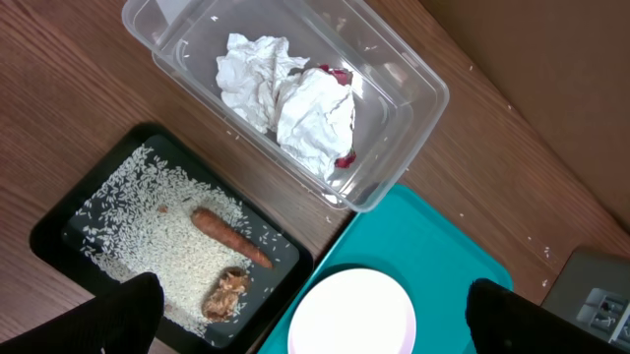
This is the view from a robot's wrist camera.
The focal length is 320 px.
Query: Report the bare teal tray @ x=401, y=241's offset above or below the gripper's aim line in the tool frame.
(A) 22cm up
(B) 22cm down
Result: B
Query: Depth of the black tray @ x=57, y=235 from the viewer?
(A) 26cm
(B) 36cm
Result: B
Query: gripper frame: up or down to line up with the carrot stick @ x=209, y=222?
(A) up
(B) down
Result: B
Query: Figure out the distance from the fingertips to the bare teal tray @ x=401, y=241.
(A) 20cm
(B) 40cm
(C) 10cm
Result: B
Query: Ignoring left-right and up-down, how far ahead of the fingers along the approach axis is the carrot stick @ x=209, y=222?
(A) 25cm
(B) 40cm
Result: A
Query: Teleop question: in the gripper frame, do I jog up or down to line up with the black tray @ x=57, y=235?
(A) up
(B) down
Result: B
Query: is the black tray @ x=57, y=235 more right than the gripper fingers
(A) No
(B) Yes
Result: A
